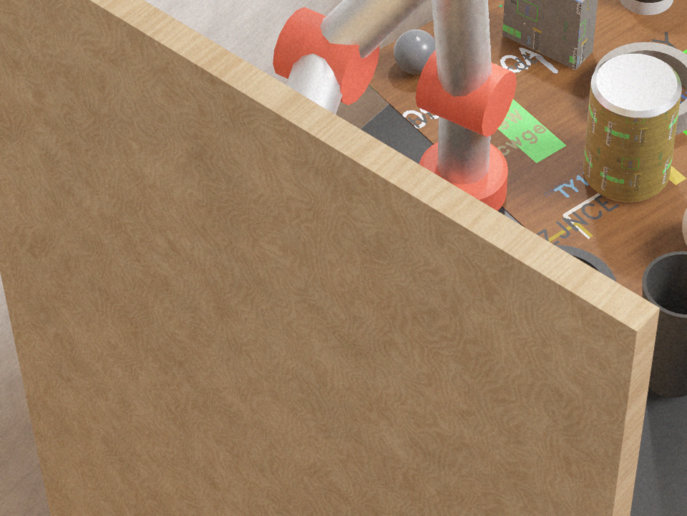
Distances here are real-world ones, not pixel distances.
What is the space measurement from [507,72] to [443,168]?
0.114m

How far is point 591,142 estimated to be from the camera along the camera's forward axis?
1.849 metres

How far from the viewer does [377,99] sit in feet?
8.709

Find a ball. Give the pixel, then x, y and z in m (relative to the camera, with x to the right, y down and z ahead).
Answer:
(413, 50), at (0.062, -0.182, 1.951)

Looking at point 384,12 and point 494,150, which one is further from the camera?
point 494,150

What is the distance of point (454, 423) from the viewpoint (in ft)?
4.317

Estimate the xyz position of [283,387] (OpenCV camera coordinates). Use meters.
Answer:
(-0.039, 0.084, 1.437)

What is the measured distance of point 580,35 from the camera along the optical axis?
195.2 cm

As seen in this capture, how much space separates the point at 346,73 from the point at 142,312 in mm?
279

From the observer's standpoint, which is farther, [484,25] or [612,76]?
[612,76]

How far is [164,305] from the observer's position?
1.481m

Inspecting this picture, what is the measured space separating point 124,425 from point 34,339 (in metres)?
0.094

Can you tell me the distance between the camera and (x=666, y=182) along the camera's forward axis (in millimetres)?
1880

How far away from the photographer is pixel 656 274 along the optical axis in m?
1.699

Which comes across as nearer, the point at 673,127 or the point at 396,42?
the point at 673,127

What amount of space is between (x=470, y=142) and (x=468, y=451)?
52.8 cm

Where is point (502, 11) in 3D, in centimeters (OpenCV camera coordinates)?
(14.6, -22.5, 203.2)

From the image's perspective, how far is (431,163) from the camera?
1862mm
